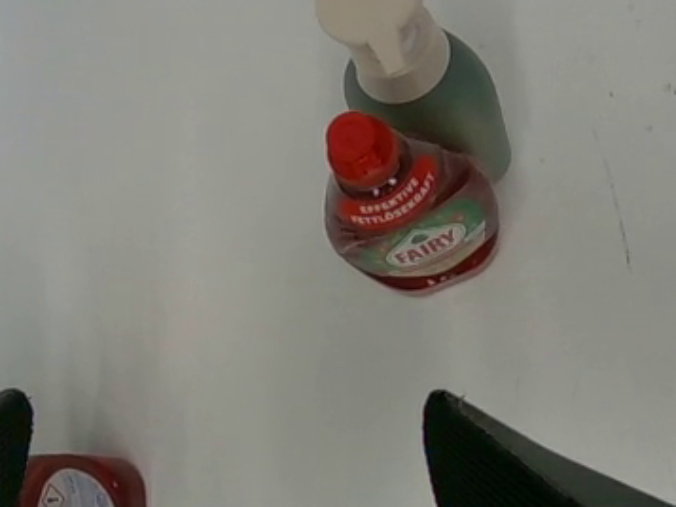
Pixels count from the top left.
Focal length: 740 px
**Robot self-check: advance 20 in in gripper direction; still short of the red cap? Return a boolean.**
False

**Euclidean distance, fingertips → the red bottle at <88, 496>? I need it in inches. Number only.**
14.2

**State whether the red cap appears left or right of the gripper.**
right

